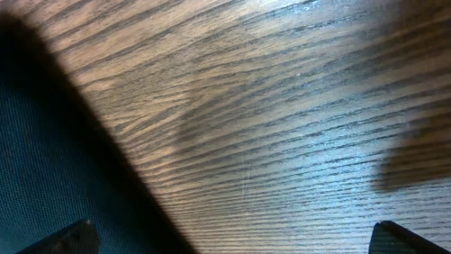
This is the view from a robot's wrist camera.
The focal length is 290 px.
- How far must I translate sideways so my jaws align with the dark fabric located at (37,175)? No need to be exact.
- Left by 0.09m.
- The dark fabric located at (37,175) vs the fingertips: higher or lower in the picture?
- Higher.
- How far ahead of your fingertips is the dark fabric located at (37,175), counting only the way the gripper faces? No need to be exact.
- Around 0.04m.
